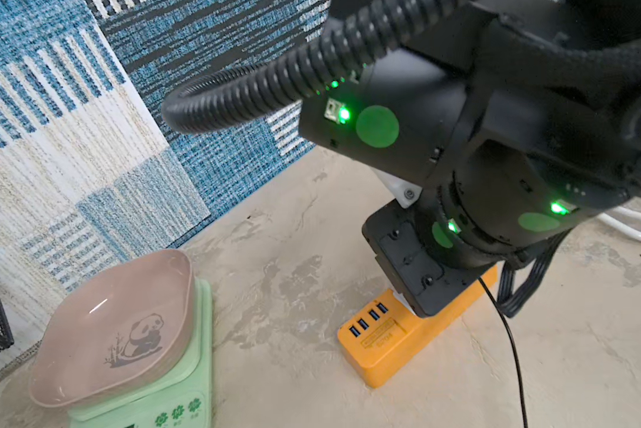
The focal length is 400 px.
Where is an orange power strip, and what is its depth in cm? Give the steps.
Pixel: (383, 335)
Edges: (385, 291), (429, 341)
Apparent size = √((429 - 385)² + (341 - 291)²) = 67 px
True size ≈ 5.5 cm
Distance = focal length × true size / apparent size = 400 × 5.5 / 67 = 32.8 cm
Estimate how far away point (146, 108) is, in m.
0.486
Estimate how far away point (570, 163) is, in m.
0.130
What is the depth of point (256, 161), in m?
0.602
